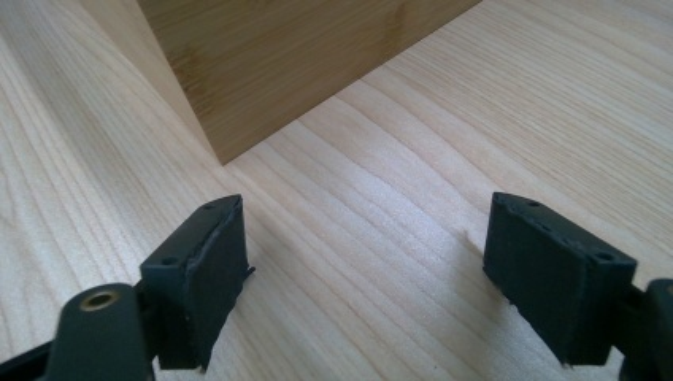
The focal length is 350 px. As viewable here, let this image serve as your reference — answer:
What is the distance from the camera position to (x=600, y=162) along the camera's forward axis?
0.120 metres

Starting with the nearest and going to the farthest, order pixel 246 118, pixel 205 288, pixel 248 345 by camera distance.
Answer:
pixel 205 288, pixel 248 345, pixel 246 118

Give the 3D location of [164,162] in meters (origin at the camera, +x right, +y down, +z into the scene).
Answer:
(-0.061, -0.010, 0.122)

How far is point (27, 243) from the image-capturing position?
10.7cm

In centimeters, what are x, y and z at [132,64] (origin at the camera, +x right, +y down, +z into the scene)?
(-8.7, -5.4, 14.7)

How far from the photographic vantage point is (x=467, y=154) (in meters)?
0.122

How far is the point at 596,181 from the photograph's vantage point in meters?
0.116

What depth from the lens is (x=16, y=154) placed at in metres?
0.124

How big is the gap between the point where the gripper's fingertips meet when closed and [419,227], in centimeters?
1.9

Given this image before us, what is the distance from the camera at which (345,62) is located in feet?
0.421

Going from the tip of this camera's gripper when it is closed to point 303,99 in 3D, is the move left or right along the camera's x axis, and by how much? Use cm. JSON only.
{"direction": "left", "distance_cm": 2.0}

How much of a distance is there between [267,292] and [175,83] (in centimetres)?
6.3

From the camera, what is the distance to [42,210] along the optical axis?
0.112 meters

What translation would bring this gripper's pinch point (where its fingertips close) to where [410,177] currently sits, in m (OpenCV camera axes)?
(0.017, -0.011, 0.006)

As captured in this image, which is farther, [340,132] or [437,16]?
[437,16]

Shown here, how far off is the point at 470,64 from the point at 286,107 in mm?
81

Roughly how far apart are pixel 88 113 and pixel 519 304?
6.26 inches

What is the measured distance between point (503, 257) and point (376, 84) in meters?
0.086

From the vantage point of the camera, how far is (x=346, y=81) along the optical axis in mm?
137

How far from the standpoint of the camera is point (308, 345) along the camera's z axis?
0.301 feet

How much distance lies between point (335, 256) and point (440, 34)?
0.115 metres

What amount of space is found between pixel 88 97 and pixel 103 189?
0.157 ft

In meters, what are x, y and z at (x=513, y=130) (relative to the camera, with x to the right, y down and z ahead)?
(0.066, -0.022, 0.127)

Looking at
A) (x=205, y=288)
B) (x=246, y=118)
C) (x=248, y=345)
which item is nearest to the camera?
(x=205, y=288)

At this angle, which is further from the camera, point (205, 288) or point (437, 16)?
point (437, 16)

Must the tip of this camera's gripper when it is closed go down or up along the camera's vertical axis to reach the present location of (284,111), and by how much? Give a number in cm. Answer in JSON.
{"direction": "up", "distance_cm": 3.5}

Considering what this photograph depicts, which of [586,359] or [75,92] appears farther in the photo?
[75,92]
